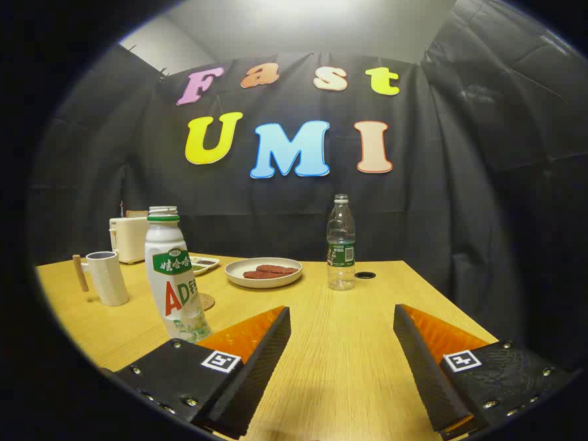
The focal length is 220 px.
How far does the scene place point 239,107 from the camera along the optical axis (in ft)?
3.02

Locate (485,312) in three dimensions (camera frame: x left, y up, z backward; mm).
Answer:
(-690, -409, -497)

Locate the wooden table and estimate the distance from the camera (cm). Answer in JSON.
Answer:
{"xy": [341, 374], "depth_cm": 16.8}

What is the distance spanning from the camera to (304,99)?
2.875ft

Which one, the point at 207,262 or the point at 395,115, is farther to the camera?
the point at 395,115

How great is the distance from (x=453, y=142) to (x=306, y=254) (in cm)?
84.9

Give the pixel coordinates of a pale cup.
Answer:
(109,278)

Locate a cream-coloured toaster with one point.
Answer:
(128, 238)

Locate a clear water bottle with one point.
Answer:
(341, 242)

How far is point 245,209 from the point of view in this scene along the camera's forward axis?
91.2 cm

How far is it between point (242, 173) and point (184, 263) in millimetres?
762

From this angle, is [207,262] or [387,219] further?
[387,219]

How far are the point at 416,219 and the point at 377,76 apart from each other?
34.36 inches

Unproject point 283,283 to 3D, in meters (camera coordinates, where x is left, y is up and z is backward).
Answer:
(0.028, -0.160, -0.464)

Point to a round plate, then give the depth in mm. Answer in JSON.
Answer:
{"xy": [263, 272], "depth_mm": 523}

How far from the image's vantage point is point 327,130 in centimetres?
86.2

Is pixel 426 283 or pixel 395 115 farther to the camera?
pixel 395 115

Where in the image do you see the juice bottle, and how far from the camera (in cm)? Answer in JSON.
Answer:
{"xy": [174, 278], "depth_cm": 20.3}

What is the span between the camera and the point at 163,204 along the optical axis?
979mm

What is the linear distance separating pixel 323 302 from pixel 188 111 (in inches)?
49.58

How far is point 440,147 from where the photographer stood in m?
0.74

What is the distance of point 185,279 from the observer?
8.46 inches

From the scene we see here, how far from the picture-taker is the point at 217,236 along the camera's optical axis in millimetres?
934
